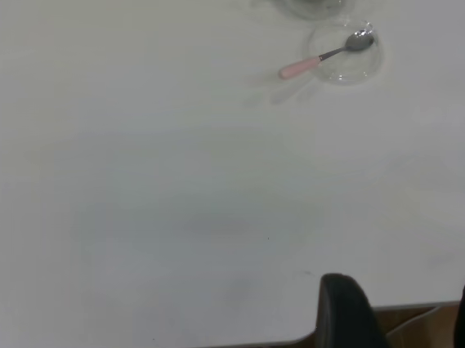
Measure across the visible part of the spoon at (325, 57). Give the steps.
True size ~ 12.4 cm
Endpoints: (282, 79), (372, 35)
Apparent size = sqrt((372 - 282)**2 + (79 - 35)**2) = 100 px
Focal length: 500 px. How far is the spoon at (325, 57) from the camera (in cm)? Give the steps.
Depth = focal length * true size / apparent size = 500 * 12.4 / 100 = 62.0 cm
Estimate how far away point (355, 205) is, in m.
0.51
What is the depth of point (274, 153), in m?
0.54
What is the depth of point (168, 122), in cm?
55.5
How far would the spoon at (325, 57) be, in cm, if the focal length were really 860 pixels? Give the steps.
Depth = focal length * true size / apparent size = 860 * 12.4 / 100 = 106.6 cm
